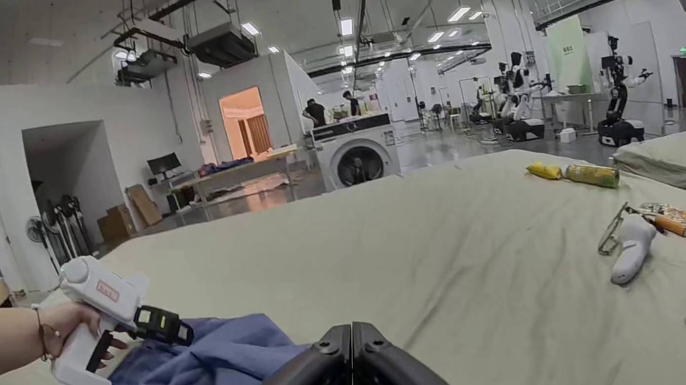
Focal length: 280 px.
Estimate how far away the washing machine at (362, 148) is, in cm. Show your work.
Actual span ≈ 59.0 cm
Opposite edges: (318, 160), (394, 140)
Apparent span = √((394 − 318)² + (160 − 140)²) = 79 px
Distance = focal length × actual span / apparent span = 280 × 59.0 / 79 = 209.1 cm
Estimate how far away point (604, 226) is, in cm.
38.9
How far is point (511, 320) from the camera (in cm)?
28.8
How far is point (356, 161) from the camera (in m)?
2.17
